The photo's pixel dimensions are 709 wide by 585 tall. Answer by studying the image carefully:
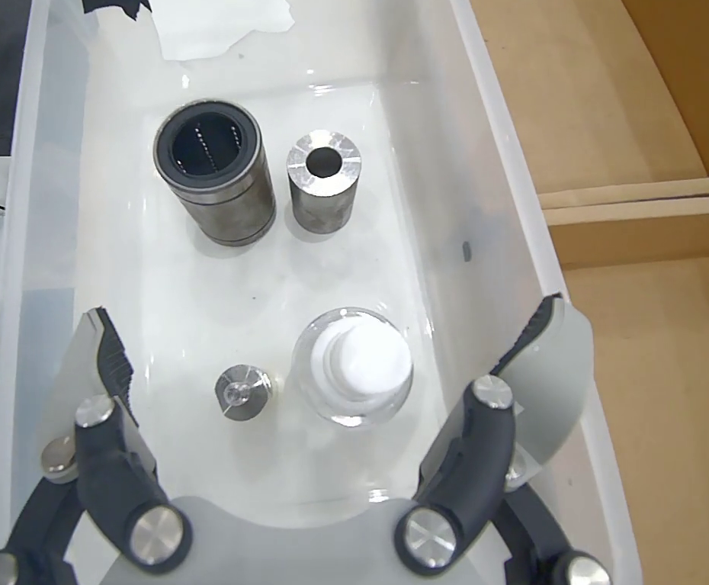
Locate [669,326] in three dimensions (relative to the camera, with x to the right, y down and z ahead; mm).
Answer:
(192, 21, 233)

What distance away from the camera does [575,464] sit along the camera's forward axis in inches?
4.88

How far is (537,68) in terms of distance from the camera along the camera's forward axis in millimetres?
271

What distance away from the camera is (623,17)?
0.291 metres

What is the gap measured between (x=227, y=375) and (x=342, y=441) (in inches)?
3.14

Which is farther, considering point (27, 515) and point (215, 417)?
point (215, 417)

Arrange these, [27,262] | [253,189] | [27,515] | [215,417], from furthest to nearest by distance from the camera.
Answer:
1. [215,417]
2. [253,189]
3. [27,262]
4. [27,515]

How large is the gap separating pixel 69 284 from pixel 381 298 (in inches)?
6.40

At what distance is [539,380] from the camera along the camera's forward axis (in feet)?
0.292

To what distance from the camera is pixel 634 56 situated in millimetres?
281

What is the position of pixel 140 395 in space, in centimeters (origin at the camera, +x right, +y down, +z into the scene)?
(-12.4, 6.0, 19.7)

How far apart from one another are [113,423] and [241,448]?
0.137 meters

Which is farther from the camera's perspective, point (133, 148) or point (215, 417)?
point (133, 148)

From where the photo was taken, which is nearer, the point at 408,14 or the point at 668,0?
the point at 408,14

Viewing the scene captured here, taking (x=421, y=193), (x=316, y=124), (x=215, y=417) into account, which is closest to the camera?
(x=215, y=417)

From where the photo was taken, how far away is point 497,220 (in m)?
0.148

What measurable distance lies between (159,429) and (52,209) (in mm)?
127

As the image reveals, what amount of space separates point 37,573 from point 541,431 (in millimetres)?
108

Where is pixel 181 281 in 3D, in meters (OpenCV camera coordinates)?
(-0.108, -0.007, 0.214)

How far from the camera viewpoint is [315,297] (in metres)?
0.220

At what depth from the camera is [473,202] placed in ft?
0.537

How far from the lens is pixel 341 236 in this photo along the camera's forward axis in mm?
230

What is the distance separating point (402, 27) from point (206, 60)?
0.378 feet
